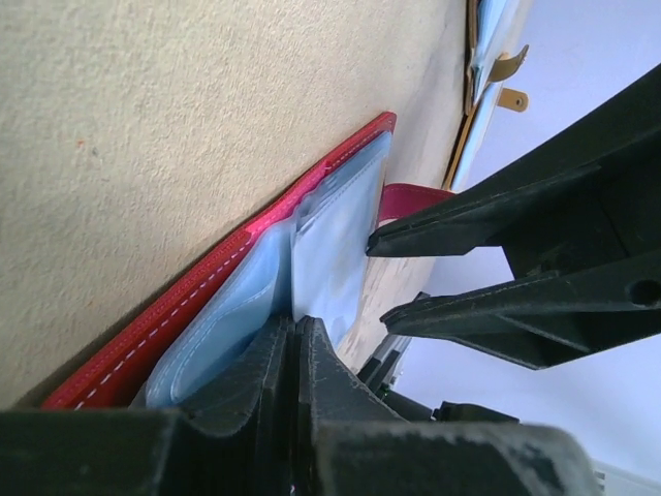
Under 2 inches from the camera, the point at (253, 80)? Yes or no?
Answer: No
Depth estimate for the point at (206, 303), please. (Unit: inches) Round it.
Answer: 4 inches
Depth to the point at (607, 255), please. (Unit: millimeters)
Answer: 174 millimeters
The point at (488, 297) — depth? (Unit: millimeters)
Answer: 161 millimeters
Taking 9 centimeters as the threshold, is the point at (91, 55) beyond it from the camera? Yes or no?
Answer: No
